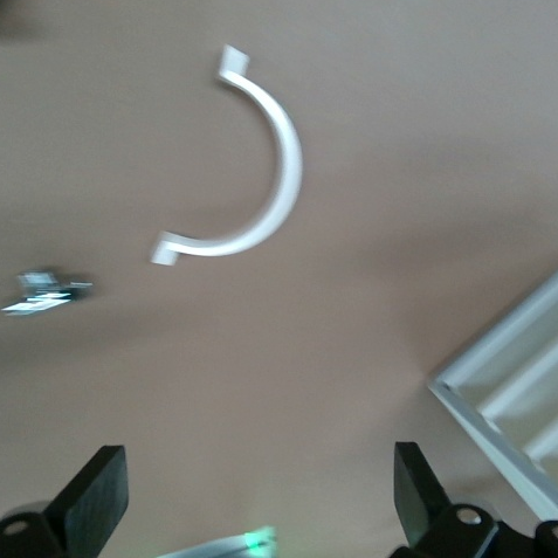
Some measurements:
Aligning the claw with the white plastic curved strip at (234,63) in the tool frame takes 38 mm to the left and 226 mm up.
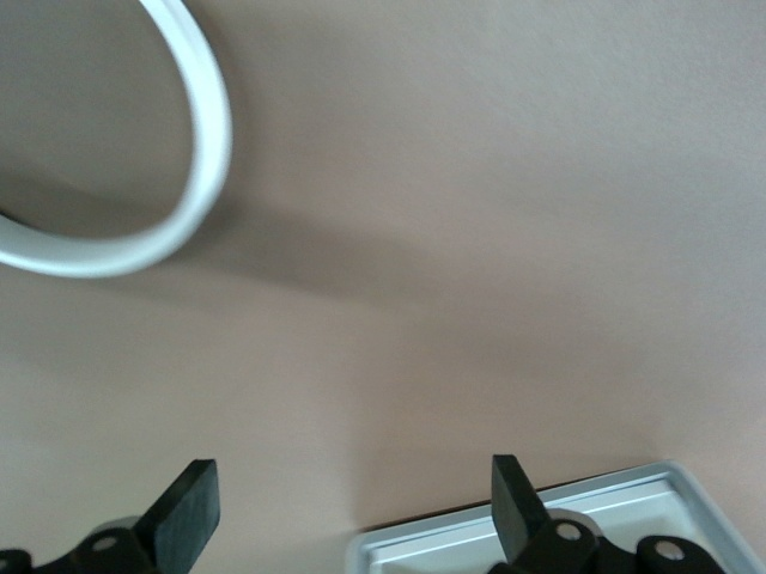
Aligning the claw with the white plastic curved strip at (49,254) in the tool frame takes 164 mm to the left and 75 mm up.
